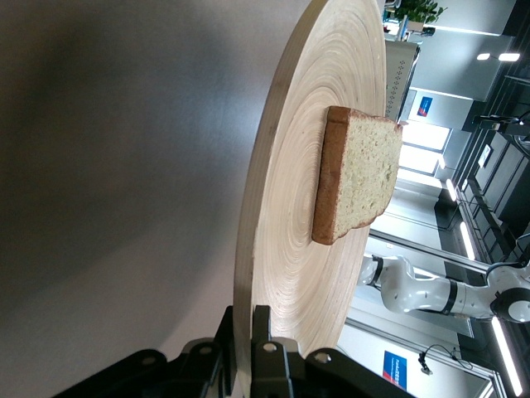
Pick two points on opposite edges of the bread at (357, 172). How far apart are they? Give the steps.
Actual span ≈ 10.1 cm
Edge pixels: (350, 230), (366, 114)
Span in pixels = sqrt((366 - 350)^2 + (230 - 114)^2) = 117 px
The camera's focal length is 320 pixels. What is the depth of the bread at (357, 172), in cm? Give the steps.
Distance from the camera = focal length * actual span / span in pixels = 320 * 10.1 / 117 = 27.6 cm
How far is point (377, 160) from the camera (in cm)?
29.2
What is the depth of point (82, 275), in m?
0.193
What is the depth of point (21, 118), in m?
0.136
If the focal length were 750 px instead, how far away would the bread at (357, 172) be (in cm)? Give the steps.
Distance from the camera = focal length * actual span / span in pixels = 750 * 10.1 / 117 = 64.7 cm
